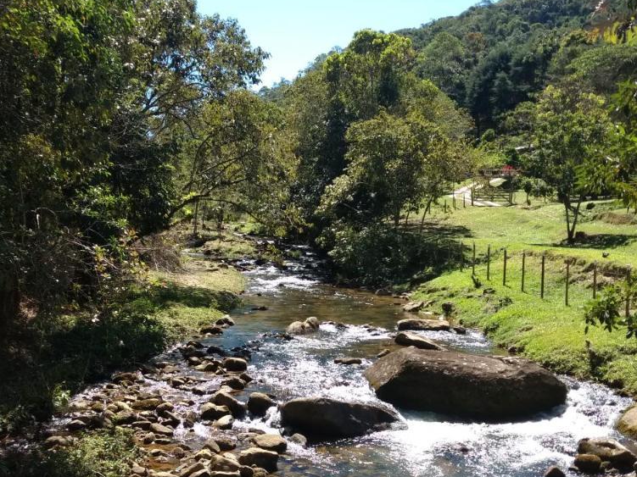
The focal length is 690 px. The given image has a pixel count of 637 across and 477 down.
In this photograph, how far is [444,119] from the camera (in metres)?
67.8

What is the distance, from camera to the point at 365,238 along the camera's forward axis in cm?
3865

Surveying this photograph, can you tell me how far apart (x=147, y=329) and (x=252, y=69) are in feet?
43.3

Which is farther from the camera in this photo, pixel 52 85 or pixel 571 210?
pixel 571 210

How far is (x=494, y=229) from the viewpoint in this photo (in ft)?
155

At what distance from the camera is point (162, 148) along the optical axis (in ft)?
84.3

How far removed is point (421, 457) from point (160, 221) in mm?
16349

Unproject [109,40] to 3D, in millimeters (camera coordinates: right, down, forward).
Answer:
(-5789, -5469, 19341)

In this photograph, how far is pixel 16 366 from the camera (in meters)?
15.6

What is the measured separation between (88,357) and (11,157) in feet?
19.9

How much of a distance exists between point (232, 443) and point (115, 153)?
13609mm

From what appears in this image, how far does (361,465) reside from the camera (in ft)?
42.8

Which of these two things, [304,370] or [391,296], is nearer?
[304,370]

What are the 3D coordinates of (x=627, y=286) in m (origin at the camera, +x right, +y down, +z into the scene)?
(3.92, 0.63, 8.90)

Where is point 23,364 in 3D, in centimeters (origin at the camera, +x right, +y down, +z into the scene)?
(-699, 299, 1586)

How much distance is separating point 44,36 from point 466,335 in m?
16.9

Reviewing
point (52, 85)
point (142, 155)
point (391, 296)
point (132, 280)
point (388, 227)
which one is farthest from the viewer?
point (388, 227)

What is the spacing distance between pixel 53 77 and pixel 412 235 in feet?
89.5

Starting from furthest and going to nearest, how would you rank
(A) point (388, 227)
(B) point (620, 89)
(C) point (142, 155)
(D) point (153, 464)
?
(A) point (388, 227), (C) point (142, 155), (D) point (153, 464), (B) point (620, 89)

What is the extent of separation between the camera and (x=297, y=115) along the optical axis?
179 feet

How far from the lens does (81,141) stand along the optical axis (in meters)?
15.1

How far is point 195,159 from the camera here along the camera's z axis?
102 feet

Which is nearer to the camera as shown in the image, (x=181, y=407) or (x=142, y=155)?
(x=181, y=407)
